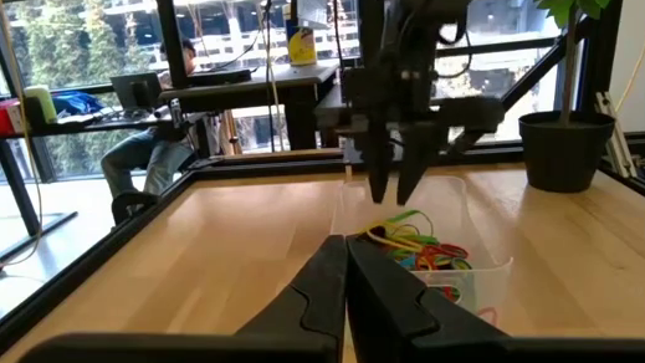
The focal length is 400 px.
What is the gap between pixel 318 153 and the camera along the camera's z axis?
0.850m

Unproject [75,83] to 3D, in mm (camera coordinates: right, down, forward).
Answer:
(-1887, -744, 2995)

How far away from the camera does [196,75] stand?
3.845ft

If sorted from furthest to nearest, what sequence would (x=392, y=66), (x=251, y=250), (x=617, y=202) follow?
1. (x=617, y=202)
2. (x=251, y=250)
3. (x=392, y=66)

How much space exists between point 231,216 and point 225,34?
7.904ft

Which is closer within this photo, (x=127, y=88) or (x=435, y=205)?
(x=435, y=205)

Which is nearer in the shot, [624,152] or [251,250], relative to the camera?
[251,250]

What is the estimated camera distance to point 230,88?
108.7 cm

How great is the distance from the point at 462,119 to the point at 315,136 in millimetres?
764

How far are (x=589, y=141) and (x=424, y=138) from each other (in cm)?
33.1

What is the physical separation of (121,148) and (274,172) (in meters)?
2.333

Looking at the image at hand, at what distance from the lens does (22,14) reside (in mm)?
2865

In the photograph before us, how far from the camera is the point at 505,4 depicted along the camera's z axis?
2730 mm

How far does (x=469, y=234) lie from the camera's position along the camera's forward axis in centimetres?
49.3

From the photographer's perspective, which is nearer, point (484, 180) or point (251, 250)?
point (251, 250)

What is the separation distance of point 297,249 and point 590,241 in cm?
33.4

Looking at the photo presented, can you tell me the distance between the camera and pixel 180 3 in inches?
50.24

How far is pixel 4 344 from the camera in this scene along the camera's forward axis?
0.357 metres

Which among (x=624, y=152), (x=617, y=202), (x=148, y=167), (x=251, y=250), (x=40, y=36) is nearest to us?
(x=251, y=250)

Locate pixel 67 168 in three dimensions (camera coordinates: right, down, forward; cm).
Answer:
(-227.9, -11.7, 350.2)

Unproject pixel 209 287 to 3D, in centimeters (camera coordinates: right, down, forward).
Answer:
(-12.3, 11.5, 43.1)

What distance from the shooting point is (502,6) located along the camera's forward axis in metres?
2.736

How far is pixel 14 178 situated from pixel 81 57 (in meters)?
0.991
